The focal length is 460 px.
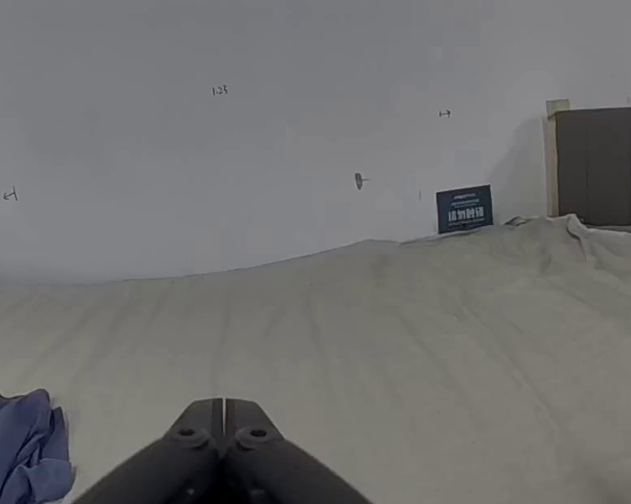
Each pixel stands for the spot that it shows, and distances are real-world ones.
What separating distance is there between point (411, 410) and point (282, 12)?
3.339 feet

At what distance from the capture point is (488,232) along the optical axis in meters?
1.199

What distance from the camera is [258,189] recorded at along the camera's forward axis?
1.202 metres

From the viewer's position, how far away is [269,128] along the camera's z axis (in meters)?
1.171

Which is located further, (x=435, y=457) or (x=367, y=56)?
(x=367, y=56)

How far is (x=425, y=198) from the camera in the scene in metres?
1.281

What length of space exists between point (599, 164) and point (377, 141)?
1.940 feet

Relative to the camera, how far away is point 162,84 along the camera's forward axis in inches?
43.15

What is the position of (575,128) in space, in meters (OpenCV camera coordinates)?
(0.705, -0.304, 1.096)

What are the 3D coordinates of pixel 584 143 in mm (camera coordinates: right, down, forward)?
(711, -257, 1070)

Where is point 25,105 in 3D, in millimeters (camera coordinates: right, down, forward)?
(-783, -397, 1041)

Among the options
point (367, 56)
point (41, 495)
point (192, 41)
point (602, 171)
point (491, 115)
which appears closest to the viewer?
point (41, 495)

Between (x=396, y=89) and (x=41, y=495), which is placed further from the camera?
(x=396, y=89)

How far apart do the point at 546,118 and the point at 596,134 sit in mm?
249

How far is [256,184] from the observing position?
3.929 ft

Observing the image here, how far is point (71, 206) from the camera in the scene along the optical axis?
1.130 meters

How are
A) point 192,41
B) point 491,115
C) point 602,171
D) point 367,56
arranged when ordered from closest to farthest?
point 602,171
point 192,41
point 367,56
point 491,115

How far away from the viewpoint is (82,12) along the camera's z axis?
1007 millimetres

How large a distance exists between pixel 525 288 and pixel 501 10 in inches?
34.58

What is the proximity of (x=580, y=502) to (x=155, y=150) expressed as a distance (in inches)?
45.05

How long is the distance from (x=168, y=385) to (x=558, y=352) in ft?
1.736

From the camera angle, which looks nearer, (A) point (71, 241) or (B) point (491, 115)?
(A) point (71, 241)

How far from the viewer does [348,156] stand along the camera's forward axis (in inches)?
48.06
